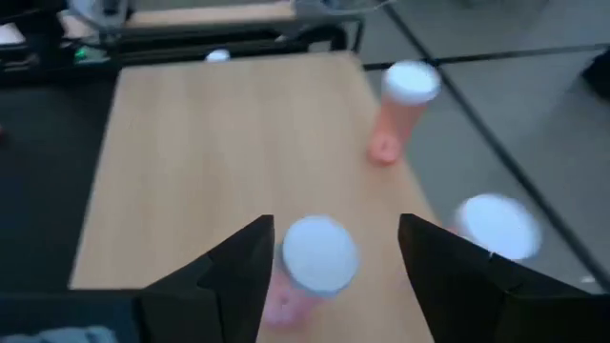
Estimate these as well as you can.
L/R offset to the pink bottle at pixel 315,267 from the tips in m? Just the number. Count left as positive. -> 0.008
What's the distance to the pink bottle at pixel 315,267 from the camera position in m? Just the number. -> 0.100
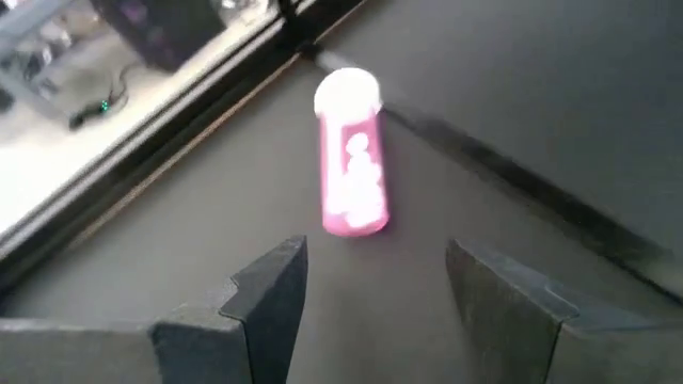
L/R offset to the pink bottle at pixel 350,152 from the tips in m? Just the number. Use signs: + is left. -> 0.008
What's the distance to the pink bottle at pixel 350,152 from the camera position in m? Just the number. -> 0.129
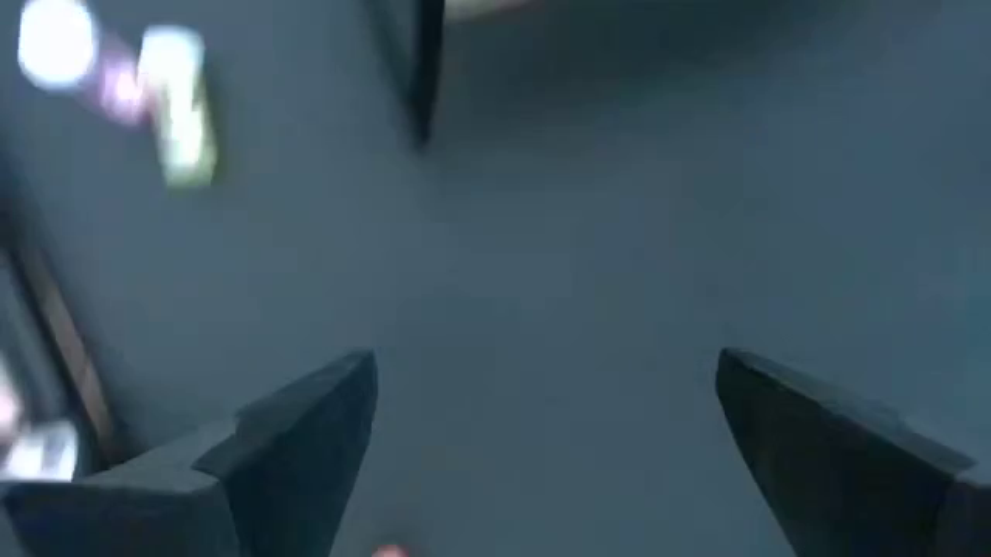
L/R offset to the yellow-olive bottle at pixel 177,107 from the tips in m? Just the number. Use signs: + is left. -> 0.180
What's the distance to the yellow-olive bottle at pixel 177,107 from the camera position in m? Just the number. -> 0.260
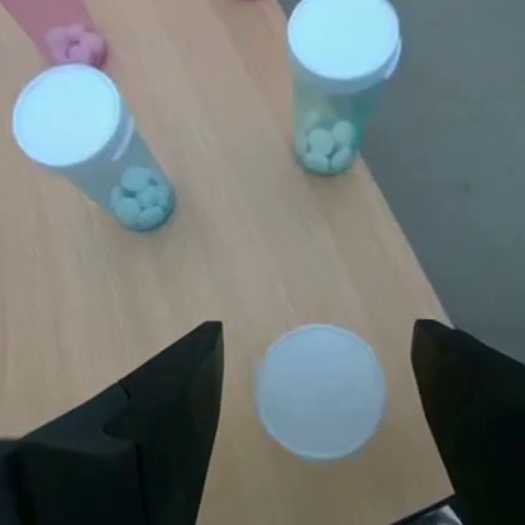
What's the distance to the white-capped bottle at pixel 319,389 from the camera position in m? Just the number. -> 0.099
